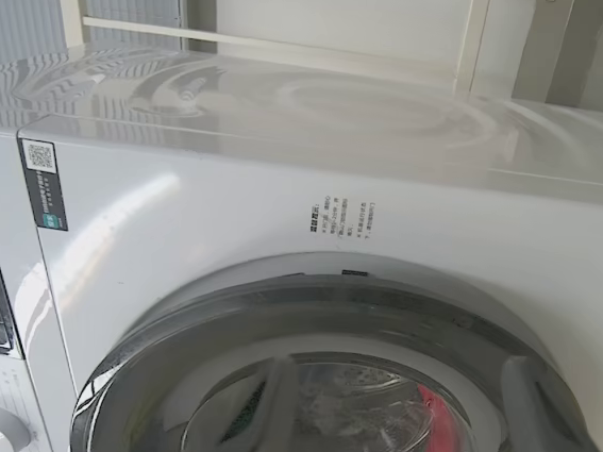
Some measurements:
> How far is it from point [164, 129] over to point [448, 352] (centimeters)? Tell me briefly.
The estimated distance from point [448, 352] to point [164, 129] is 26.0 cm.
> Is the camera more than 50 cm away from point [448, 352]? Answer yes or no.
no
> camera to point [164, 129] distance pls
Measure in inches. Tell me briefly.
The distance between the lens and point [164, 129] is 15.6 in.
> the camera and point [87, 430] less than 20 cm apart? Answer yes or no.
no
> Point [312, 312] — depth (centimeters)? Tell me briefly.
The distance between the lens and point [312, 312] is 34.8 cm.
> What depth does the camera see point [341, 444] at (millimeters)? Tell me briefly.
The distance between the lens and point [341, 444] is 551 mm.
